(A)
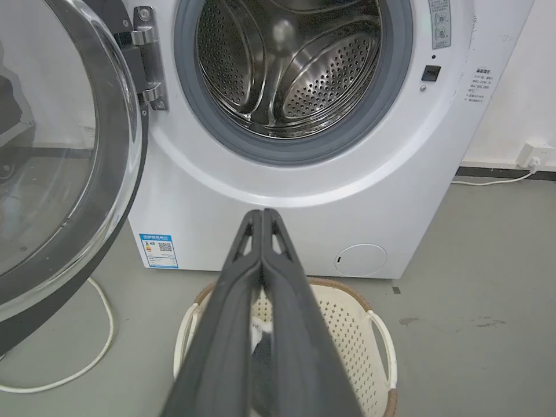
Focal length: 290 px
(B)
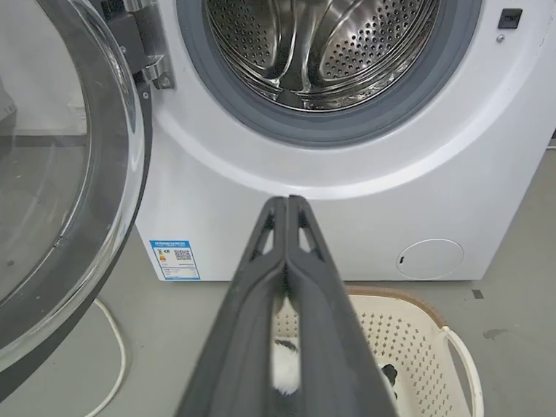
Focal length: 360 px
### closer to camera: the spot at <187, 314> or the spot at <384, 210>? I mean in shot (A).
spot at <187, 314>

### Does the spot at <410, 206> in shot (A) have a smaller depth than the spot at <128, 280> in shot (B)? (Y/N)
Y

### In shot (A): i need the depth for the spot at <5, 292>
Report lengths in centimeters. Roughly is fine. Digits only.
22

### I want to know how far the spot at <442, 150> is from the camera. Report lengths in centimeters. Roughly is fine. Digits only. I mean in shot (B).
48

